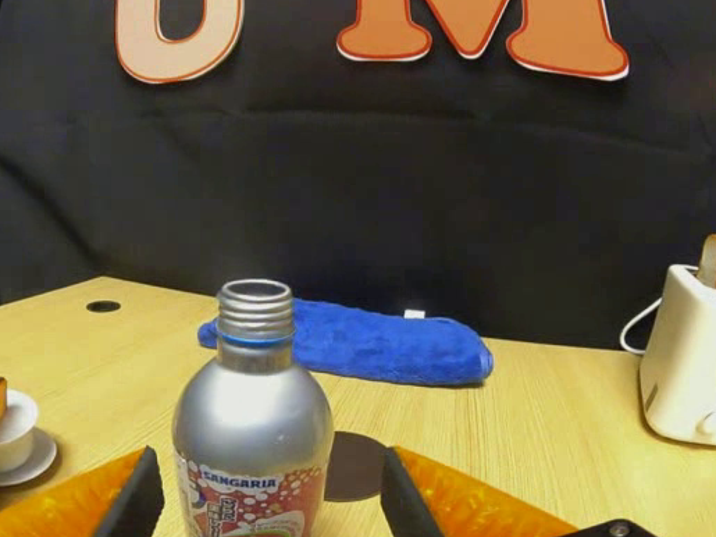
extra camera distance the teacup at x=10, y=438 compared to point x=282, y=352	5.9 cm
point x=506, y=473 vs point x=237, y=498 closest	point x=237, y=498
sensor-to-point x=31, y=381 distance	32.3 cm
